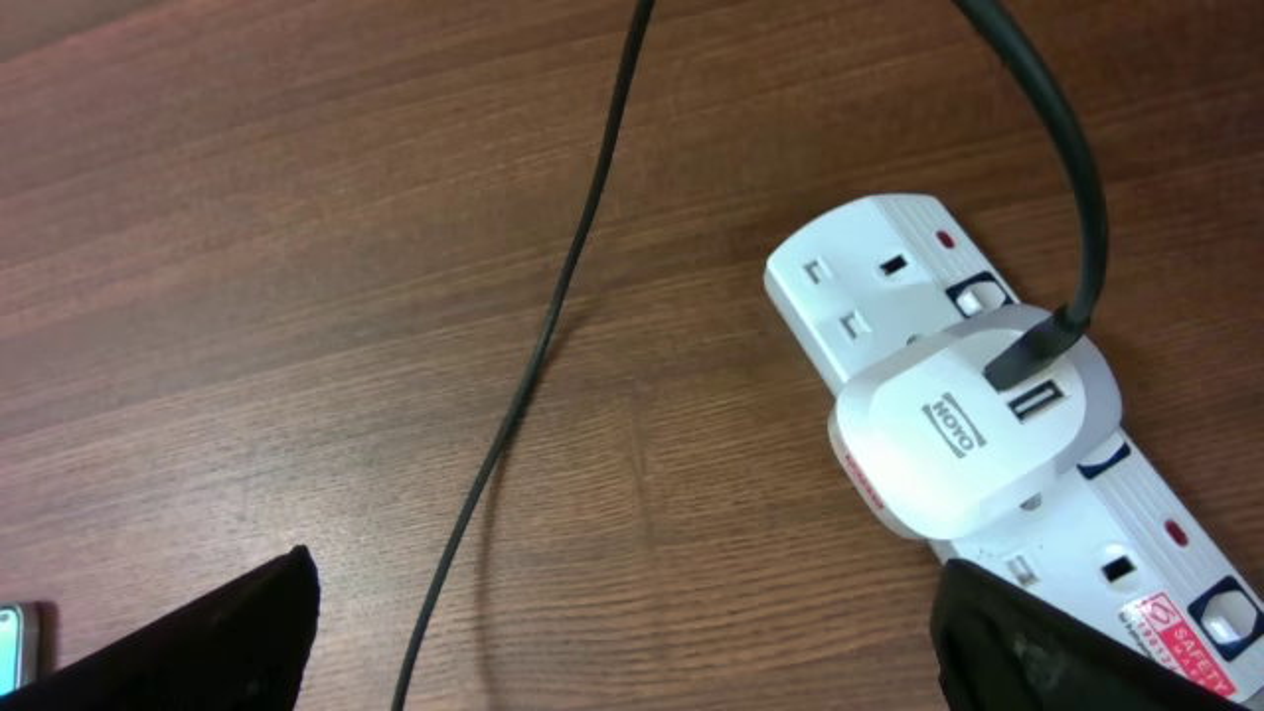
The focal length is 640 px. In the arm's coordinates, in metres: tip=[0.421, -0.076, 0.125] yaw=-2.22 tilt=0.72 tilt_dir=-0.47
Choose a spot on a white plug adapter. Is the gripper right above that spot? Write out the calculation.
White plug adapter: at (954, 447)
Going straight down, the gripper lands at: (687, 561)
Error right in the picture: about 0.074 m
Error up in the picture: about 0.030 m
Picture right, in the arm's axes = (cos(yaw), sin(yaw)) = (cos(-2.22), sin(-2.22)) = (-0.605, -0.797)
Picture up, in the arm's axes = (-sin(yaw), cos(yaw)) = (0.797, -0.605)
Move = error right * picture right + error up * picture up = 0.074 * (-0.605, -0.797) + 0.030 * (0.797, -0.605) = (-0.021, -0.077) m
Target = tip + move = (0.421, -0.076) + (-0.021, -0.077) = (0.400, -0.153) m
Length of the move = sqrt((-0.021)^2 + (-0.077)^2) = 0.080 m
Lined up (within 0.02 m)? 0.080 >= 0.02, so no
